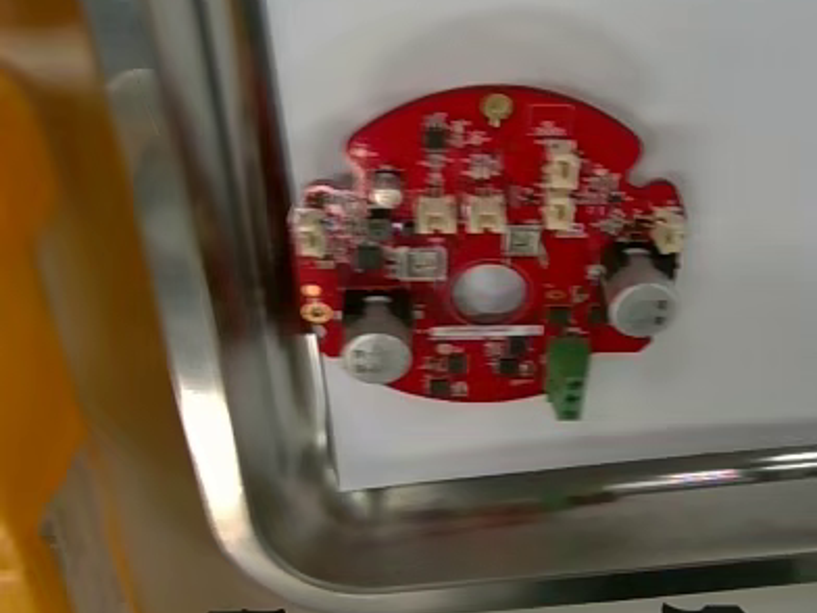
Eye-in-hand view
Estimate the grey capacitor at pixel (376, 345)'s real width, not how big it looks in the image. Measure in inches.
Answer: 0.6 inches
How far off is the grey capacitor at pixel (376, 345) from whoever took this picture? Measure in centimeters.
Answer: 18.8 centimeters
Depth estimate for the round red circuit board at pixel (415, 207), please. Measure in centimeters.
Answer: 18.4 centimeters
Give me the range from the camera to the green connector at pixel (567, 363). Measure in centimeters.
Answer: 20.6 centimeters
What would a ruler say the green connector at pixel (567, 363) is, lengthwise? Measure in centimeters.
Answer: 2.1 centimeters
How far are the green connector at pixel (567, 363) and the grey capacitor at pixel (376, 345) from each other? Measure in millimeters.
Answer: 50 millimeters
